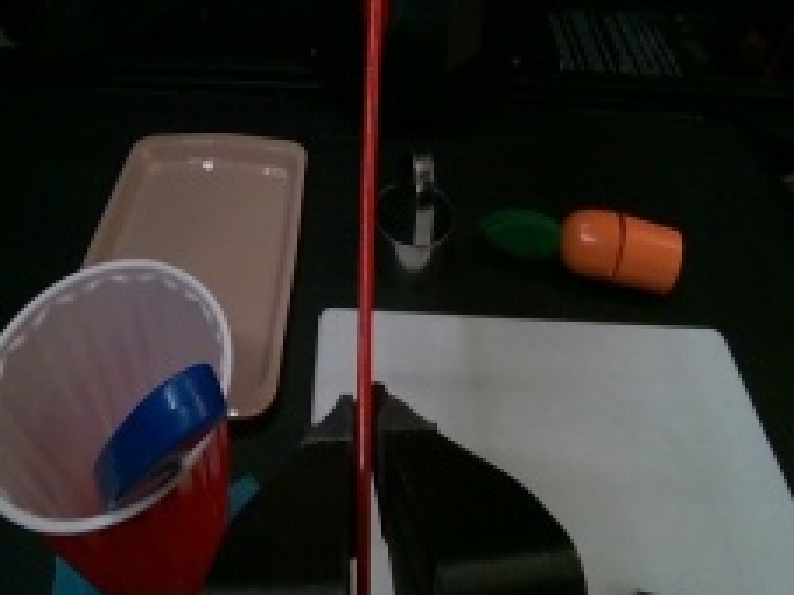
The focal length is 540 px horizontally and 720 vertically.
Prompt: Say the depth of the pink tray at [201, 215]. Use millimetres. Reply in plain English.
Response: In camera coordinates, the pink tray at [201, 215] has a depth of 376 mm.

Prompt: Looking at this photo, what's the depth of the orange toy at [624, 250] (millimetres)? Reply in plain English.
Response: The camera is separated from the orange toy at [624, 250] by 327 mm.

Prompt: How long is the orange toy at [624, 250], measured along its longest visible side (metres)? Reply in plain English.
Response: At its longest, the orange toy at [624, 250] measures roughly 0.120 m.

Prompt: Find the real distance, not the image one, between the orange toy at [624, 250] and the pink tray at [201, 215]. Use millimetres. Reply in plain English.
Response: The direct distance between the orange toy at [624, 250] and the pink tray at [201, 215] works out to 277 mm.

